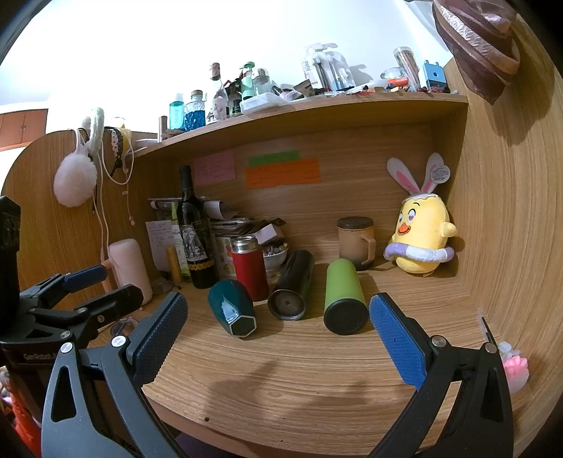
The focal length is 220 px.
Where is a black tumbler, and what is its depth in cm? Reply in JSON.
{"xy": [286, 302], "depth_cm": 35.4}
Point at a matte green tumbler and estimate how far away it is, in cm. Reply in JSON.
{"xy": [347, 314], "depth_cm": 28.3}
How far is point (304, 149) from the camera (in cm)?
53.6
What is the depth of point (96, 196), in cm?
37.9
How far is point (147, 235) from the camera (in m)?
0.546
